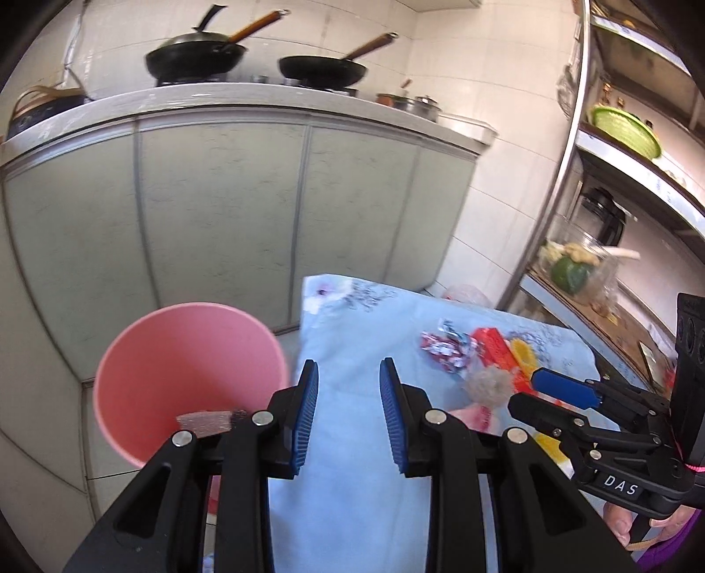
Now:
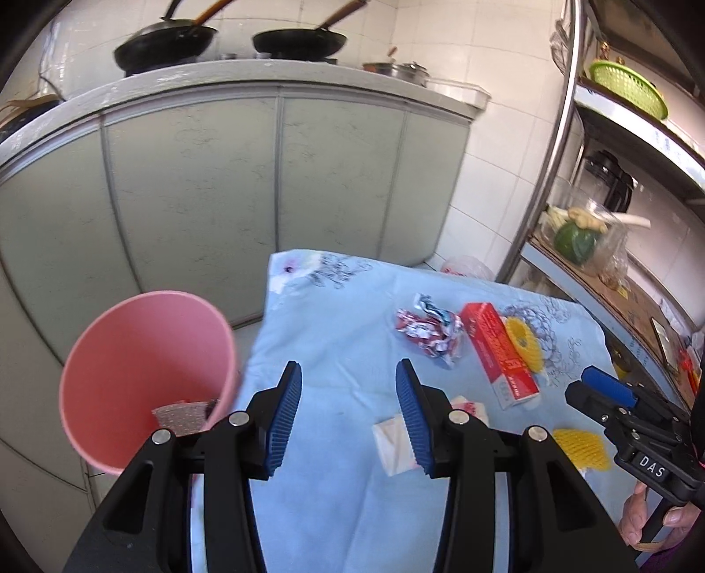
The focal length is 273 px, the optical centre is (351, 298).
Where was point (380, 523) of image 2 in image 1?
[418, 507]
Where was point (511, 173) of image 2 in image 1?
[512, 207]
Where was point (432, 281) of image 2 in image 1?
[447, 308]
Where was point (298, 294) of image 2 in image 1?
[335, 315]
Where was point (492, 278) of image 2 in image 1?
[492, 306]
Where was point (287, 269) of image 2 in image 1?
[320, 292]
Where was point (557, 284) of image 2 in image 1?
[552, 312]
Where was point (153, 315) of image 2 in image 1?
[192, 325]
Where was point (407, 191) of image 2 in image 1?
[415, 222]
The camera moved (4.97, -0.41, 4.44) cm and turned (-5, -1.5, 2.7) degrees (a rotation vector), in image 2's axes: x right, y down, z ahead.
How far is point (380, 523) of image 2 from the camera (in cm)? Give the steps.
In image 1: (418, 507)
Lens distortion: too large to triangulate
Depth ~ 14.9 cm
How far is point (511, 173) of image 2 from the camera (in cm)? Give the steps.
In image 1: (512, 207)
Lens distortion: too large to triangulate
Depth ~ 80.2 cm
